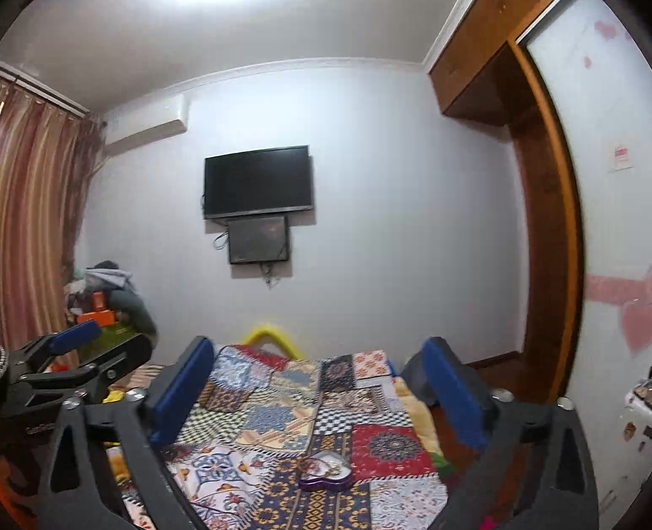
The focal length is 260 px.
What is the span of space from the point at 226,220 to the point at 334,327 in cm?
102.0

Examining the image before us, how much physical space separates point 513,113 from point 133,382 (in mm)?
3106

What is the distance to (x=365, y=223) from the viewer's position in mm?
1692

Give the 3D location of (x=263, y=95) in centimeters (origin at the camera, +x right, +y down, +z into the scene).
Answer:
(-46.7, -130.0, 164.7)

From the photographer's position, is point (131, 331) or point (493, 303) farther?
point (493, 303)

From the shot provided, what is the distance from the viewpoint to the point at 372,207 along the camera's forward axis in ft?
5.547

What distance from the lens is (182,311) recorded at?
1.670 meters

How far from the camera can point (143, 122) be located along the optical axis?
4.901 ft

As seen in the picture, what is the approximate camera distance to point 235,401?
705mm

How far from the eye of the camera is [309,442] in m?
0.478

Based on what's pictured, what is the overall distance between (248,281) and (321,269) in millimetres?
491

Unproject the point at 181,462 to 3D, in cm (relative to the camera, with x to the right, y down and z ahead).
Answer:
(-28.7, 39.7, 35.0)

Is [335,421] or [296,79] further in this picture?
[296,79]

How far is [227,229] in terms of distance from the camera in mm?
1612

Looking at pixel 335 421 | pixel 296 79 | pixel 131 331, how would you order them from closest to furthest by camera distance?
1. pixel 335 421
2. pixel 131 331
3. pixel 296 79

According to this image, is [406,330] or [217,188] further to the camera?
[406,330]

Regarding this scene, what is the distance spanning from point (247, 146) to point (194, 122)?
0.550 metres

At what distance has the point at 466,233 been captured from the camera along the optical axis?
1.718 m

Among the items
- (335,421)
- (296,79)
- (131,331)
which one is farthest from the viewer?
(296,79)

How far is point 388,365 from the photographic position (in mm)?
939

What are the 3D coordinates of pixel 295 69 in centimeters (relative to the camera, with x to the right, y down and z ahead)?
(-22.9, -157.1, 164.9)

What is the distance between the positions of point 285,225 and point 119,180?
1588mm

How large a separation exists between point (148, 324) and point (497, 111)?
3.157 meters
